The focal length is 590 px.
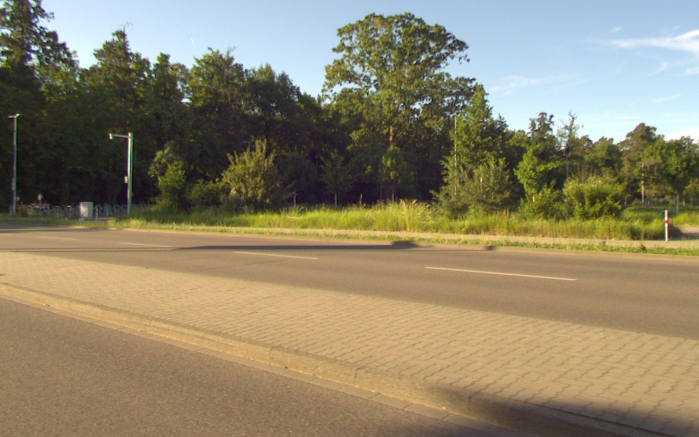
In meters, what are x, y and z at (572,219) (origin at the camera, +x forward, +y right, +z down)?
(23.01, 8.60, 0.03)

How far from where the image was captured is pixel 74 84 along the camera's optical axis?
69.0 m

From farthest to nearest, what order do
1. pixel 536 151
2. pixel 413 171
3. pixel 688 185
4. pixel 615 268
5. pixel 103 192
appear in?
pixel 413 171 > pixel 103 192 > pixel 688 185 > pixel 536 151 > pixel 615 268

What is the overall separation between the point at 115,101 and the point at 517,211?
184ft

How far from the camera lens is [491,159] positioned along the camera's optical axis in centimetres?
2524

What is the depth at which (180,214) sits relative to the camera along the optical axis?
1538 inches

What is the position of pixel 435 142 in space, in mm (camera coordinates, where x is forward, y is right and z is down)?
(74678, 10908, -9275)

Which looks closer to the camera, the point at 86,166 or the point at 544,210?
the point at 544,210

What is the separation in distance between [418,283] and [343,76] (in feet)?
207

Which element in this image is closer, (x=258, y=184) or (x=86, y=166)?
(x=258, y=184)

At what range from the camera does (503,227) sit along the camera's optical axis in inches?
859

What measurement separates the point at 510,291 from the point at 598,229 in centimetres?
1226

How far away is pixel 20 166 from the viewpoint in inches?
2352

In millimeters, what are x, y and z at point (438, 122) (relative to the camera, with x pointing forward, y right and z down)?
(70552, 10677, -11171)

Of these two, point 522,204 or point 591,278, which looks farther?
point 522,204

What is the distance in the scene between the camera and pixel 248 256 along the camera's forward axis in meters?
16.0

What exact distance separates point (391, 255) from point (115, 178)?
192ft

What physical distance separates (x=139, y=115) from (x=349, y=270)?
218ft

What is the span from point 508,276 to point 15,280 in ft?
29.5

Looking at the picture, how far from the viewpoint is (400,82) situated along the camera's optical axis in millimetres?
66800

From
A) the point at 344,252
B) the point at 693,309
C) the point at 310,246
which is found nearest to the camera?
the point at 693,309

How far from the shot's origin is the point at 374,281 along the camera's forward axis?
35.2 ft

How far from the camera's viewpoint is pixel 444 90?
6794 cm
